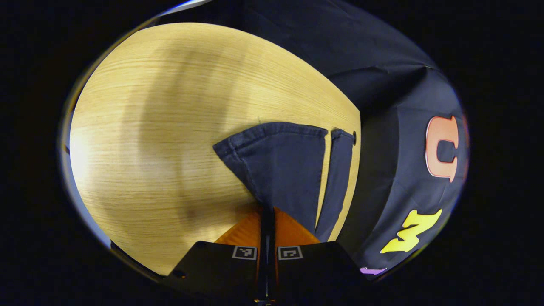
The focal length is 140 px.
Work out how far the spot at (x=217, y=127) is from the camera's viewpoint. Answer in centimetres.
About 10.3 centimetres
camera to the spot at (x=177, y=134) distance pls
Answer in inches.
About 3.2 inches
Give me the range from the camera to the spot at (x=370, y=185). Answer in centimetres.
About 46.2 centimetres
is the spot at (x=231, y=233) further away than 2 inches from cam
Yes
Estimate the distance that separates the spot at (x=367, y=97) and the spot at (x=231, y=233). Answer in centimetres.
About 68.7 centimetres
